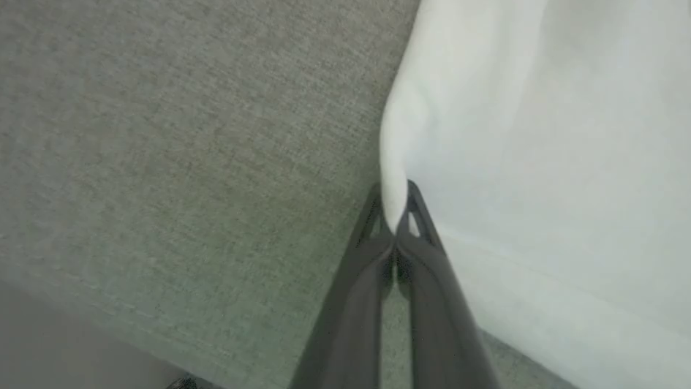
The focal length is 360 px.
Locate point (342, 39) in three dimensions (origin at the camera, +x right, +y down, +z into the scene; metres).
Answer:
(-0.001, -0.051, 0.115)

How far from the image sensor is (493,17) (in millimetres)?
114

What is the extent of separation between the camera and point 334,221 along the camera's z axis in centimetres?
12.2

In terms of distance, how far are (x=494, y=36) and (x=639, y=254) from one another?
9.1cm

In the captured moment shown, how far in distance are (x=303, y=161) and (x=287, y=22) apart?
0.148 feet

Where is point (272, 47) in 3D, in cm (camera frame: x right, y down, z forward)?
(-2.4, -4.8, 11.5)

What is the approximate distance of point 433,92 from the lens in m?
0.111

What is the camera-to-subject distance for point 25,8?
111 millimetres

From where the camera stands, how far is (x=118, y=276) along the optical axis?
0.400ft

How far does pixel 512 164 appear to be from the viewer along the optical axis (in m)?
0.119

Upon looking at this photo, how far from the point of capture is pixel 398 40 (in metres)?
0.116

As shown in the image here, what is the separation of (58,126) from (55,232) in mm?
33

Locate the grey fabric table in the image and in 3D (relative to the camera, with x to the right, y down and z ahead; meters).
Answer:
(135,99), at (-0.067, -0.030, 0.117)

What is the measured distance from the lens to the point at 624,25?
114 mm

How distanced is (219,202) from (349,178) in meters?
0.043
